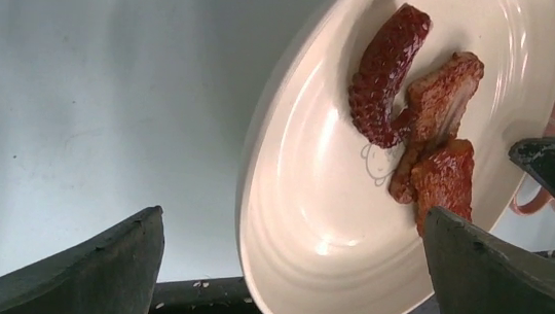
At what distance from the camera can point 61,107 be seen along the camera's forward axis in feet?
0.556

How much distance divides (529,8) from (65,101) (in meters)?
0.216

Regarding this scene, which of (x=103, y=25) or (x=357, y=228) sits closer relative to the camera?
(x=103, y=25)

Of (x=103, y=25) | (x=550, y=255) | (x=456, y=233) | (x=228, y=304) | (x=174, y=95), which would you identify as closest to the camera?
(x=456, y=233)

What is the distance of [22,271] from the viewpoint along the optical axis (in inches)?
3.71

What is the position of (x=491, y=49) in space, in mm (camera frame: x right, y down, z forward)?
(112, -56, 226)

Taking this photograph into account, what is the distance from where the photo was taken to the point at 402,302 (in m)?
0.238

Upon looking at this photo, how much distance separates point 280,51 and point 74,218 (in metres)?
0.117

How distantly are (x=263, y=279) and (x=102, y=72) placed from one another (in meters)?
0.103

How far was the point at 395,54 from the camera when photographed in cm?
16.9

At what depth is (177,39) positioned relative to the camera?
0.602 feet

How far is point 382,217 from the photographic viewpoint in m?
0.233

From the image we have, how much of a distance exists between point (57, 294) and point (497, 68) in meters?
0.233

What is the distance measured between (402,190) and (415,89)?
5.4 centimetres

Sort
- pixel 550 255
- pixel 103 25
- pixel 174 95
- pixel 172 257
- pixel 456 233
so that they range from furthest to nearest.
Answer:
pixel 550 255, pixel 172 257, pixel 174 95, pixel 103 25, pixel 456 233

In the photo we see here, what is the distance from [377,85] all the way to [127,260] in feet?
0.366

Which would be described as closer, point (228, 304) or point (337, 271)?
point (337, 271)

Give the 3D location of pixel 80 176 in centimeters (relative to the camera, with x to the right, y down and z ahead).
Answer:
(-8.0, 0.8, 18.3)

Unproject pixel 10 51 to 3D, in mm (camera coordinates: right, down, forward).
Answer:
(-91, -36, 155)

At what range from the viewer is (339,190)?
20.9 cm

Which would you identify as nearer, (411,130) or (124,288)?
(124,288)

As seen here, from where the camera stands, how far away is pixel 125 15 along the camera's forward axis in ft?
0.558

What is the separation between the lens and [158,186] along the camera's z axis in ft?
0.666
